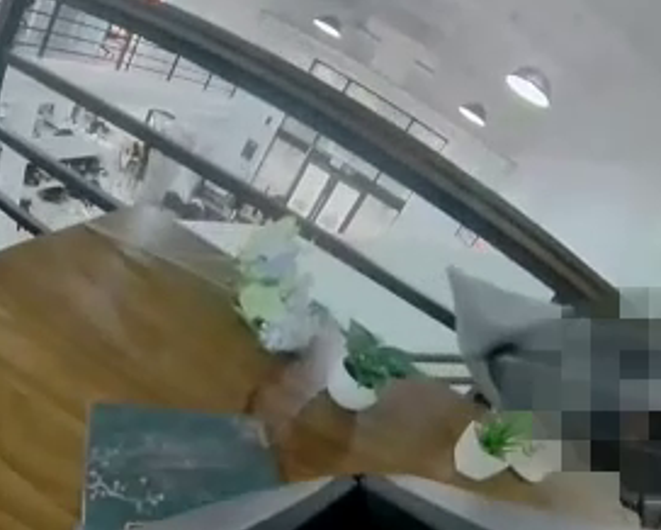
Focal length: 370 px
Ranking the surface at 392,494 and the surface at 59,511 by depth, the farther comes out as the surface at 59,511.
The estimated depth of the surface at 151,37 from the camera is 60.2cm.
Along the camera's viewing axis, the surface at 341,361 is 38.8cm out.
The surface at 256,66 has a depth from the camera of 58.0cm.
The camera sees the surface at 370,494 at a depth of 9.1cm.
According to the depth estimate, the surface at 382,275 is 69.0cm from the camera.
